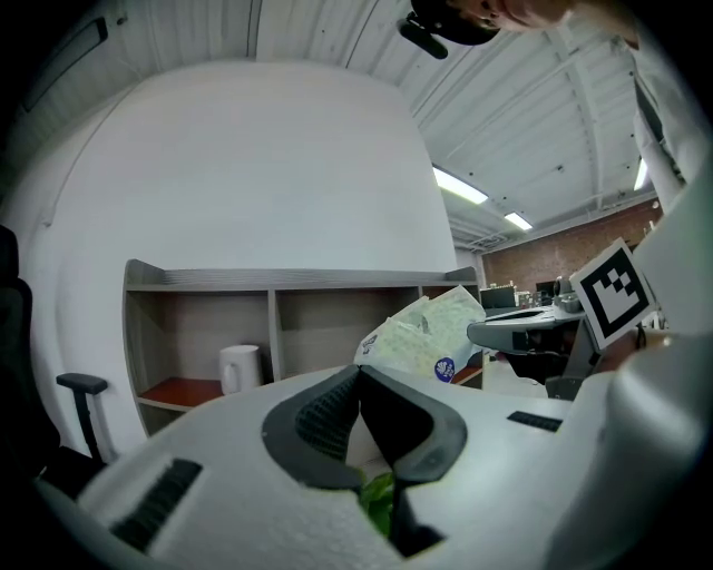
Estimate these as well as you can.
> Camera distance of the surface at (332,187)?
461 mm.
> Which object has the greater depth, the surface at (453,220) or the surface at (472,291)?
The surface at (453,220).
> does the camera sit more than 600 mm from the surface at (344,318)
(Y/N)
N.
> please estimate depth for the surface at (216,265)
322 mm.
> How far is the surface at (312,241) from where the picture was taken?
416 mm.
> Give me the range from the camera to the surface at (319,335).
398 mm.
